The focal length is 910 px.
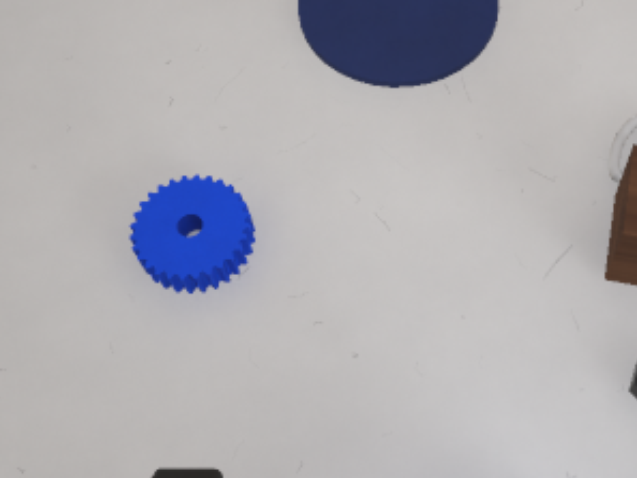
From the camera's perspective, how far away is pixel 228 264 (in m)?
0.37

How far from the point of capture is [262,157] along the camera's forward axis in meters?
0.41

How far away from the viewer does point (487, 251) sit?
372mm

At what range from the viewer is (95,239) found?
0.40 meters

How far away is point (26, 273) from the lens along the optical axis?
39.1 centimetres

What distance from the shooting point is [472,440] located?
1.109 feet

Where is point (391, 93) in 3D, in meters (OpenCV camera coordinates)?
(0.033, -0.067, 0.414)

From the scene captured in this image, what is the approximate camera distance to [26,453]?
14.03 inches

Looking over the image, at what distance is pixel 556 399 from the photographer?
341mm

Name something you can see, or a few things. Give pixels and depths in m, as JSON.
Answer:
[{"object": "gear", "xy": [202, 249], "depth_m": 0.371}, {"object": "coaster", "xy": [397, 7], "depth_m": 0.431}]

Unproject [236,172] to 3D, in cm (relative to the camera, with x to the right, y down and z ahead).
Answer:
(-3.5, -2.9, 40.3)
